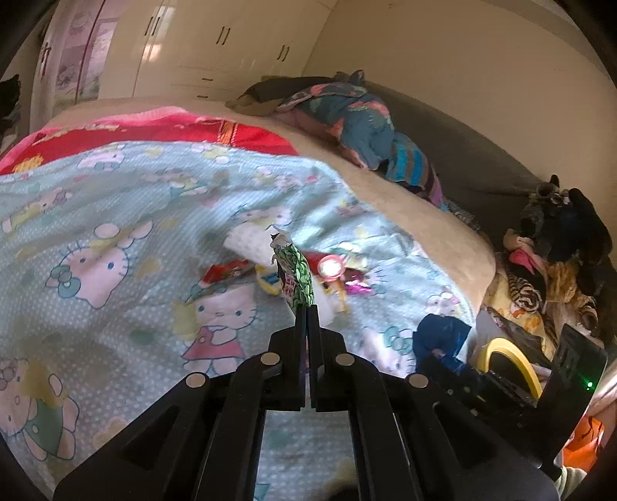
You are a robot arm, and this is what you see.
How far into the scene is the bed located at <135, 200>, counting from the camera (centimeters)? approximately 25.5 centimeters
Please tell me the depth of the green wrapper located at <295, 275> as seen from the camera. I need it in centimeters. approximately 12.7 centimeters
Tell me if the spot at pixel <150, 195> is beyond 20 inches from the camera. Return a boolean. false
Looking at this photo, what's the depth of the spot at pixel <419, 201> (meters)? approximately 1.012 meters
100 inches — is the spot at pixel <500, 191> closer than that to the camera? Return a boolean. true
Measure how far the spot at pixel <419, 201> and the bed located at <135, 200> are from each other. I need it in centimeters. approximately 109.2 centimeters
